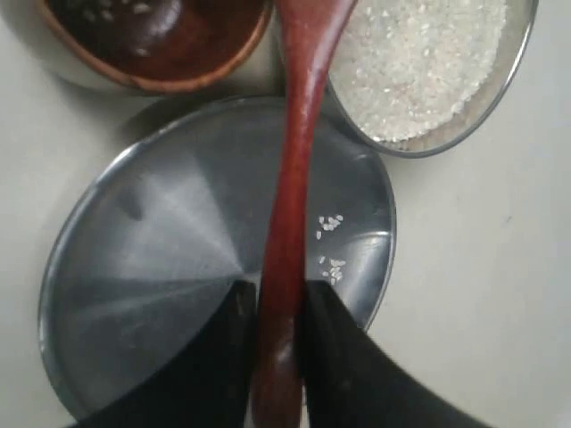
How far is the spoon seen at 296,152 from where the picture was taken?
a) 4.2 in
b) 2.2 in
a

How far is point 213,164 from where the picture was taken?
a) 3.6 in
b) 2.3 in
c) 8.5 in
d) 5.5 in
c

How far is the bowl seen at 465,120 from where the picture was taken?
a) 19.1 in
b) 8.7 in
b

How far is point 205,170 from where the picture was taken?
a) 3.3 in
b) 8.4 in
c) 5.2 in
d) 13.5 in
b

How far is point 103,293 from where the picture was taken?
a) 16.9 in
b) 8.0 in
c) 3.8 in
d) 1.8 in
b

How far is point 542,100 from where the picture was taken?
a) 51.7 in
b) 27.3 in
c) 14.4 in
c

